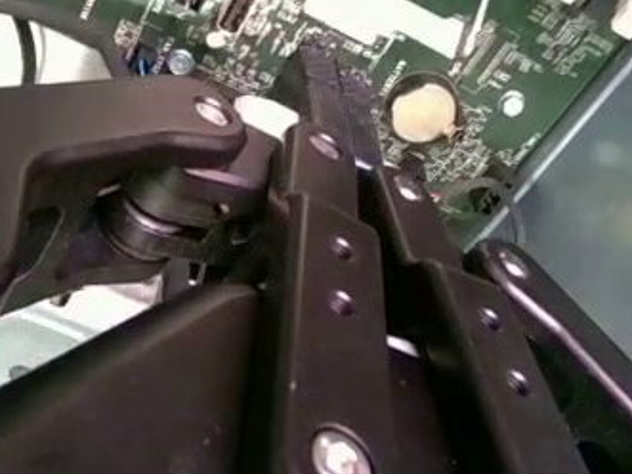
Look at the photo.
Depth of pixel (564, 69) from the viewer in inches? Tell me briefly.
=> Roughly 8.9in from the viewpoint.
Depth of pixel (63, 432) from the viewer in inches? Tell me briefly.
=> Roughly 2.4in from the viewpoint.
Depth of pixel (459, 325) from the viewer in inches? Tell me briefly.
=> Roughly 3.7in from the viewpoint.
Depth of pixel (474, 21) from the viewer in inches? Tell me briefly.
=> Roughly 8.5in from the viewpoint.
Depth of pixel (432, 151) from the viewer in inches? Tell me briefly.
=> Roughly 9.5in from the viewpoint.
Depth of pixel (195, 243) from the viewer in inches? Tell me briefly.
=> Roughly 4.4in from the viewpoint.
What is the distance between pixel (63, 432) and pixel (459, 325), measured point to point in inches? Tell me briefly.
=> Around 2.0in.
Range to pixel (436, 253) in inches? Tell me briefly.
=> About 4.5in from the camera.
